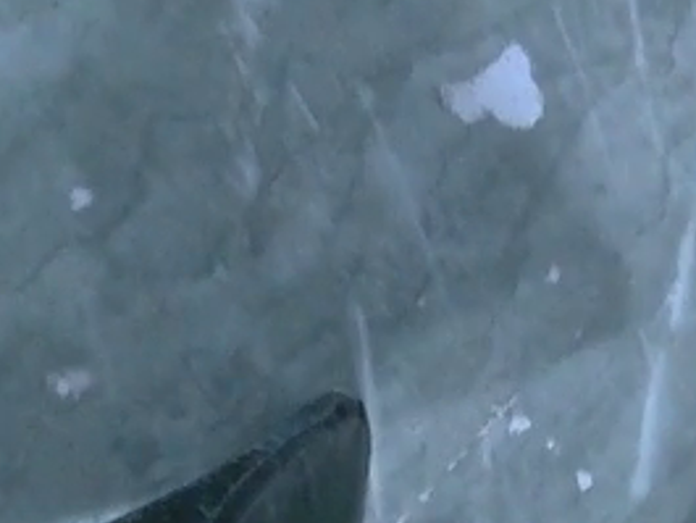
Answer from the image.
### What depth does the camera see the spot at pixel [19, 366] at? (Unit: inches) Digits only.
5.6

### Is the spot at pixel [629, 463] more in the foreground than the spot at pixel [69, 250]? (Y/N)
N

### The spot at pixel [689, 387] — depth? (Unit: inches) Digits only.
6.6

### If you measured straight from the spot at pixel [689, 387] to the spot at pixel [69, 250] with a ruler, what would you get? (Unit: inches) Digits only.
3.6

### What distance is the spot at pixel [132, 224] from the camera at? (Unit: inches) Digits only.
5.5

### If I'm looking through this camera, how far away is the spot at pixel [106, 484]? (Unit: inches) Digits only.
5.9

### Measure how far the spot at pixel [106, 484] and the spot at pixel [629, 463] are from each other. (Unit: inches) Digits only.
3.0

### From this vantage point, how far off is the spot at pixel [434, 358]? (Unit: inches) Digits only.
6.2

